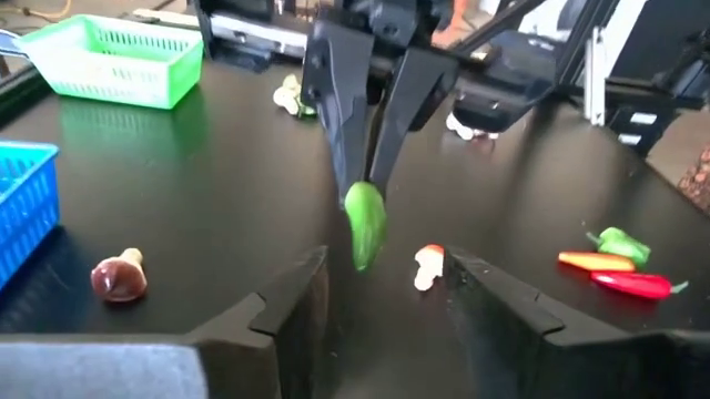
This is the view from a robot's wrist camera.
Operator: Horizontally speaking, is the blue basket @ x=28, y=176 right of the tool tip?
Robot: No
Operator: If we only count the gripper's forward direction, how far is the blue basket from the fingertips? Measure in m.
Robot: 0.11
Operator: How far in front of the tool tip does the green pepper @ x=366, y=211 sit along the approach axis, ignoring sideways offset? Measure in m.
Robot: 0.04
